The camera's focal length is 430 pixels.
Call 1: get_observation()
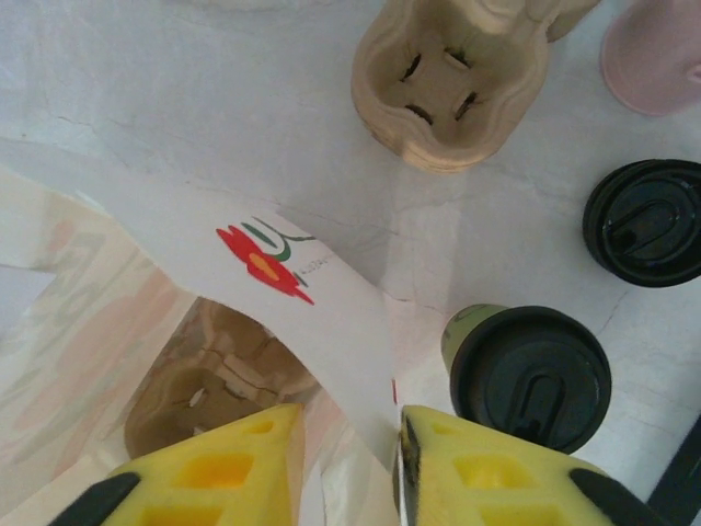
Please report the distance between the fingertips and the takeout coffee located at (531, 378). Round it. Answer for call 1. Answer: 7 inches
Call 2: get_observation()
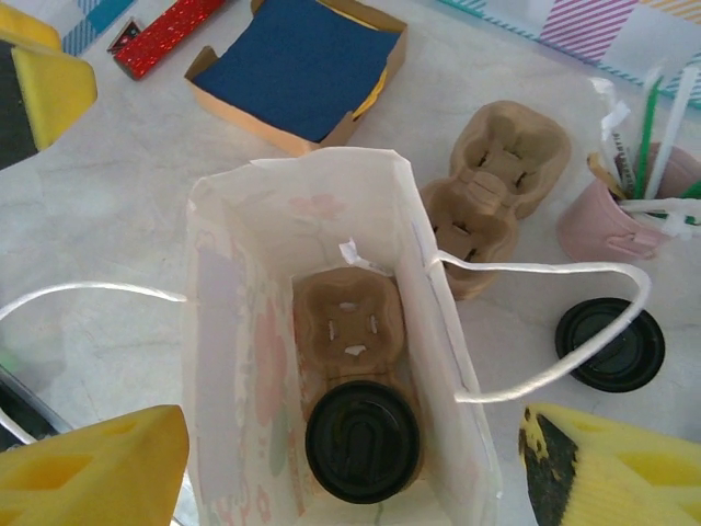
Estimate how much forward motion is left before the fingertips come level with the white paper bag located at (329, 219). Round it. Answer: 9 inches
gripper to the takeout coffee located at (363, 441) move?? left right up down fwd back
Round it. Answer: 0 inches to the right, then 7 inches down, then 6 inches forward
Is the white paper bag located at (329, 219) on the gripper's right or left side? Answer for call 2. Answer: left
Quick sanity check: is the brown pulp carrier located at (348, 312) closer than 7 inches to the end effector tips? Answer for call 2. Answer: no
